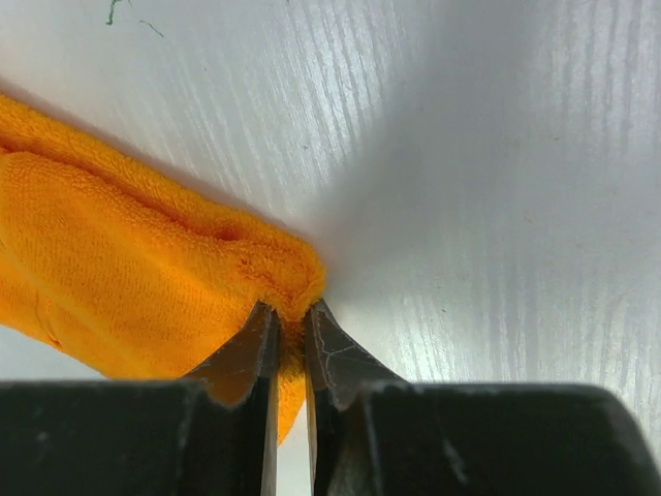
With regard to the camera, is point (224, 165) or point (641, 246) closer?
point (641, 246)

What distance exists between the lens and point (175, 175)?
0.137 metres

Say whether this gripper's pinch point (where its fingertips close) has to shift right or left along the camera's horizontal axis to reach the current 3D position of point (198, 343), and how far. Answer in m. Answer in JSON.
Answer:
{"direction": "left", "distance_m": 0.036}

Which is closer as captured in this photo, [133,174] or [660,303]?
[660,303]

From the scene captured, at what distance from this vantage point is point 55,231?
14.7 centimetres

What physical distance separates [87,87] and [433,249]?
0.369 ft

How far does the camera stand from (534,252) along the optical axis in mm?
117

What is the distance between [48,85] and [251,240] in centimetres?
8.0

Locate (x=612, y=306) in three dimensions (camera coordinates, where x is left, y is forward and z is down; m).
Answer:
(-0.072, 0.119, 0.015)

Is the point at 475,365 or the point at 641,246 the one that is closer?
the point at 641,246

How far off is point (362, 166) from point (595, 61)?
0.175 feet

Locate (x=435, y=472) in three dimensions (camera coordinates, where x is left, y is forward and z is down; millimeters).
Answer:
(-7, 31, 15)

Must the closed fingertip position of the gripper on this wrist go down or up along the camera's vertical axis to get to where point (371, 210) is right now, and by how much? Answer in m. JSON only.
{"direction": "up", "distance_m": 0.028}

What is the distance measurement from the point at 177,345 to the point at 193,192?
0.063 meters

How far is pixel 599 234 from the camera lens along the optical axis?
0.110 m

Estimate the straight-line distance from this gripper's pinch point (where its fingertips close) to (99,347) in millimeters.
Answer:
100

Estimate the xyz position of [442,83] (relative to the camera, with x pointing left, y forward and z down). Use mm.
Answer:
(-24, 100, -36)

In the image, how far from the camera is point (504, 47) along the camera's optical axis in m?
0.093

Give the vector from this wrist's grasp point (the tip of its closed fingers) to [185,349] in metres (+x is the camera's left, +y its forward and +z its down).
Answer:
(0.042, 0.017, 0.021)

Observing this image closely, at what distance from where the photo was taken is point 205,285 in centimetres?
14.2

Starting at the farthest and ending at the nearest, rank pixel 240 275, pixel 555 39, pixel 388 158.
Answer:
pixel 240 275
pixel 388 158
pixel 555 39

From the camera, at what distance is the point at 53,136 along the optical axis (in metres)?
0.138

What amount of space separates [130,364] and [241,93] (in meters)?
0.126

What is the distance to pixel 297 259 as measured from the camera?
135 millimetres

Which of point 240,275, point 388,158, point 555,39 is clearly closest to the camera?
point 555,39

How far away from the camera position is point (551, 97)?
96 millimetres

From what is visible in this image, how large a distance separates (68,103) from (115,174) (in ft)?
0.085
